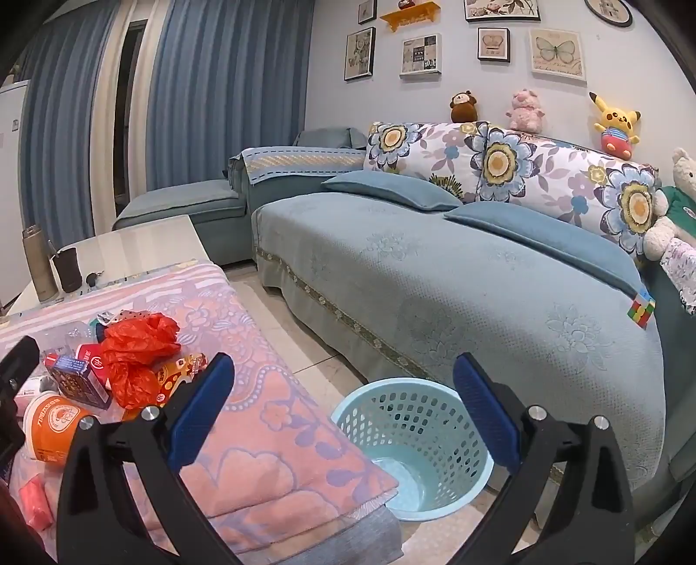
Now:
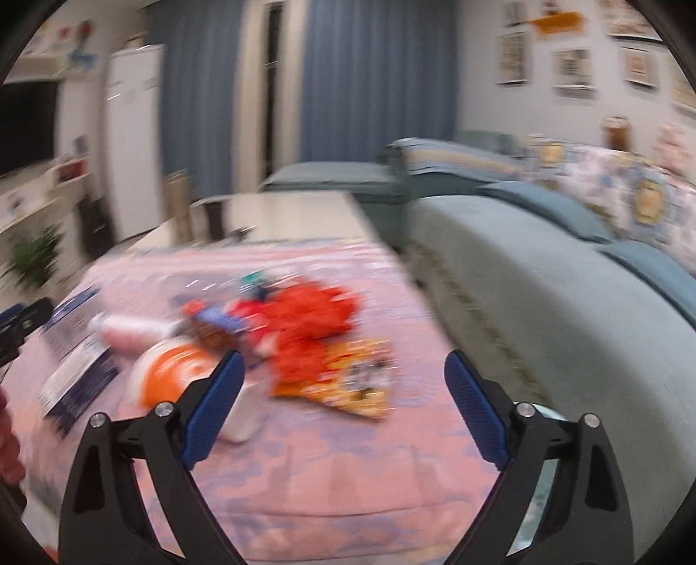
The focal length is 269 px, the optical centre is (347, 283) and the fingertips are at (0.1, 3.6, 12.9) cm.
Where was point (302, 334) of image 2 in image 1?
[127, 364]
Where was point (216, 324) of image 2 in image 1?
[71, 370]
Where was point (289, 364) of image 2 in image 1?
[124, 393]
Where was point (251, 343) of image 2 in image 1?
[102, 380]
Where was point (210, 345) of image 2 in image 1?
[73, 390]
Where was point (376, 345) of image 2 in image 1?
[195, 360]
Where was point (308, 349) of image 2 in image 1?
[134, 377]
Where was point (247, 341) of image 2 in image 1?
[99, 379]
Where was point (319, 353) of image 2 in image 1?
[149, 378]
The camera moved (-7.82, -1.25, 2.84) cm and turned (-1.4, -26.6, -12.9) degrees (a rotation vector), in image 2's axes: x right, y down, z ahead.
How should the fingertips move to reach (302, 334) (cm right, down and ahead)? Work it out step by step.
Match in image 1: (127, 364)
Lens distortion: too large to triangulate
Depth by eye ≈ 24.7 cm
Right of the camera ≈ -4.3 cm
Down from the camera ≈ 4.8 cm
From the fingertips = (right, down, depth) - fingertips = (-4.3, 4.8, 24.7) - (0.1, 3.6, 12.9) = (-4.4, 1.2, 11.8) cm
Between the fingers? no
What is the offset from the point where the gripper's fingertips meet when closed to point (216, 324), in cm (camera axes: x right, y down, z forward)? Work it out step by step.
Match in image 1: (71, 370)
Lens distortion: too large to triangulate
Depth by eye ≈ 23.9 cm
Right of the camera ≈ -12.8 cm
Down from the camera ≈ 4.0 cm
From the fingertips = (right, down, depth) - fingertips = (-12.8, 4.0, 23.9) - (0.1, 3.6, 12.9) = (-12.9, 0.4, 11.0) cm
Between the fingers? no
